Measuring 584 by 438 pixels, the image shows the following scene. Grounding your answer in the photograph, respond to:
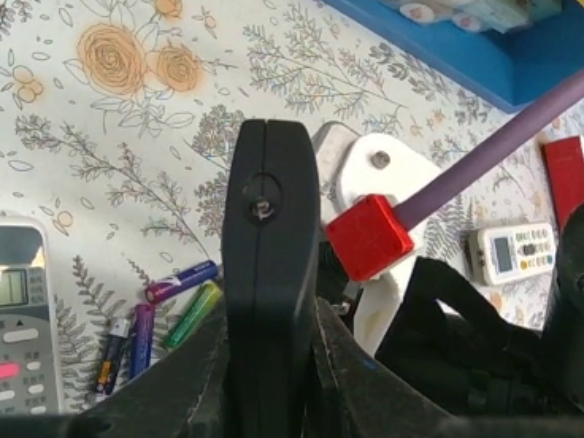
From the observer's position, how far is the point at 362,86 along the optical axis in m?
0.475

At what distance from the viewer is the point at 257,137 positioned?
93mm

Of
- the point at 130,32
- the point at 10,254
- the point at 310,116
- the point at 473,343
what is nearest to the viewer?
the point at 473,343

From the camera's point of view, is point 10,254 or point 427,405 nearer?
point 427,405

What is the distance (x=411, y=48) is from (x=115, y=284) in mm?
330

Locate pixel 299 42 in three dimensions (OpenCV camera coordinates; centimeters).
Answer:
(0.5, -12.2, 43.5)

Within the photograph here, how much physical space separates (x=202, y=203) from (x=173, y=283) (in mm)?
54

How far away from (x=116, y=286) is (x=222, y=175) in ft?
0.316

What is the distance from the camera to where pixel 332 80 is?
45.3cm

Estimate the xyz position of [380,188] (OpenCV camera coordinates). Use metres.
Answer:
(0.028, -0.010, 0.197)

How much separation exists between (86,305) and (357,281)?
0.177 m

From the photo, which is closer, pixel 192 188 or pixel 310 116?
pixel 192 188

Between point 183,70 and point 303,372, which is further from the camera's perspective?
point 183,70

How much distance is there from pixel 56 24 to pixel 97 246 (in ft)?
0.375

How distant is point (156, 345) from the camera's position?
0.321 metres

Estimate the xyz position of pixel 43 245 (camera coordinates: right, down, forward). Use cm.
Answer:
(-11.0, 1.2, 27.4)

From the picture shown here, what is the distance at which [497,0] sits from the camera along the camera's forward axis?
0.506 metres

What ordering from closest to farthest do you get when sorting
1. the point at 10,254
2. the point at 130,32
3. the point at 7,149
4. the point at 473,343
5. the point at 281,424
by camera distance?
the point at 281,424, the point at 473,343, the point at 10,254, the point at 7,149, the point at 130,32

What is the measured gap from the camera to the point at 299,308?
0.080m

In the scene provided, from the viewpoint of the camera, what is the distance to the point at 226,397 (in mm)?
89

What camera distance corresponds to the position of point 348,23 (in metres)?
0.476

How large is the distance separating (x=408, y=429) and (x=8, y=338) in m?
0.228

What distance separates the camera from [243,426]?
10.0 centimetres
